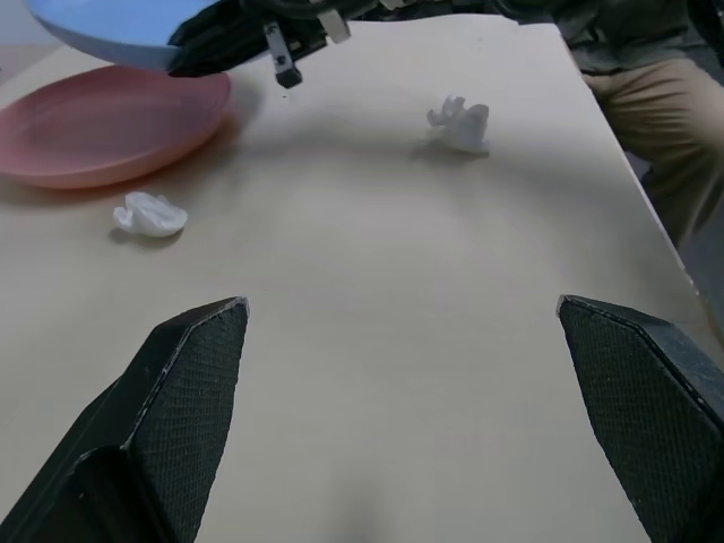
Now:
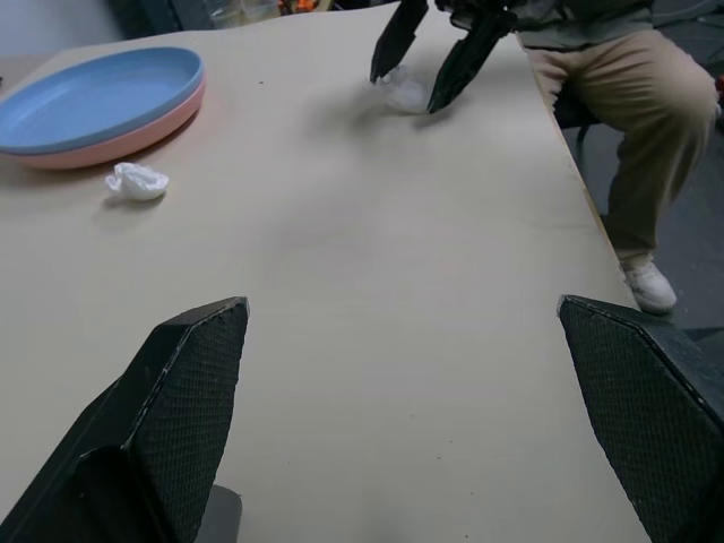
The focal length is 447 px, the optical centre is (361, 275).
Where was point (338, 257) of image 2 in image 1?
[390, 335]
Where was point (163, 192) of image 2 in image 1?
[180, 229]
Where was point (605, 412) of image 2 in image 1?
on the gripper
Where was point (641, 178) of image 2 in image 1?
[666, 211]
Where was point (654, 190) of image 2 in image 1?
[678, 225]
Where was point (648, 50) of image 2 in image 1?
[682, 80]
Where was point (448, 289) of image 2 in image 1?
[527, 392]
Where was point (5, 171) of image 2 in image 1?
[1, 184]
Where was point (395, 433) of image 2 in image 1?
out of view
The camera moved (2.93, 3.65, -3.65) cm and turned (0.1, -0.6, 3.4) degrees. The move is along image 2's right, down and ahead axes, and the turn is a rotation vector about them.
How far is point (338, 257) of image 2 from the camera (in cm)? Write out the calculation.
In image 1: (390, 335)
Lens distortion: small
Without the rotation = (390, 335) rotated by (-0.1, 0.6, -3.4) degrees = (398, 334)
Shift in y = 334 - 257 = 77 px
Pixels from centre = 334 - 275 = 59 px
Depth = (focal length × move down - pixels from centre × move ahead) / shift = (447 × 3.65 - 59 × (-3.65)) / 77 = (1631.55 - (-215.35)) / 77 = 1846.9 / 77 = 24.0 cm
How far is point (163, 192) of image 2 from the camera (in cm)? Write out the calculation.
In image 1: (180, 229)
Lens distortion: small
Without the rotation = (180, 229) rotated by (-0.1, 0.6, -3.4) degrees = (183, 241)
Shift in y = 241 - 192 = 49 px
Pixels from centre = 241 - 275 = -34 px
Depth = (focal length × move down - pixels from centre × move ahead) / shift = (447 × 3.65 - (-34) × (-3.65)) / 49 = (1631.55 - 124.1) / 49 = 1507.45 / 49 = 30.8 cm
